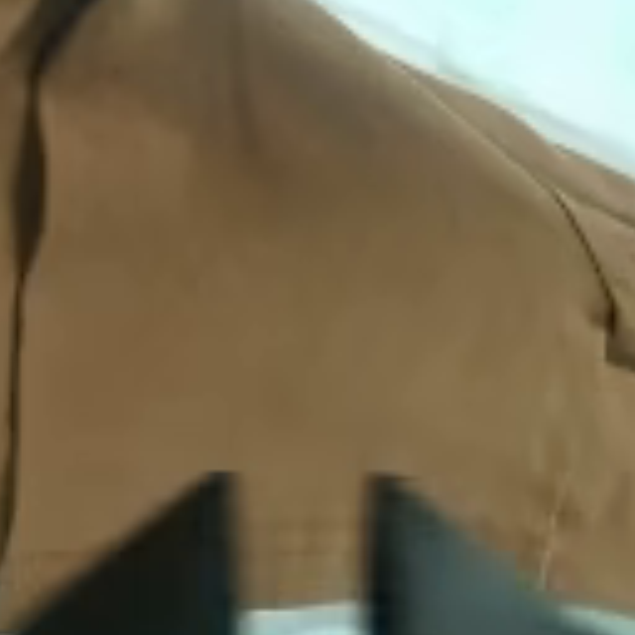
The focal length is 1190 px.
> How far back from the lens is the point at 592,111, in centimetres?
~41.1 centimetres
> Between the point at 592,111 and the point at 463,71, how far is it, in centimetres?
~6.1 centimetres
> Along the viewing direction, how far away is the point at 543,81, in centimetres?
~39.7 centimetres
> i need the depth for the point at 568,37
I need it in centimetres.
~40.4 centimetres
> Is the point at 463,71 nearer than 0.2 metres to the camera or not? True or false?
false
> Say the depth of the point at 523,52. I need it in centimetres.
~39.1 centimetres
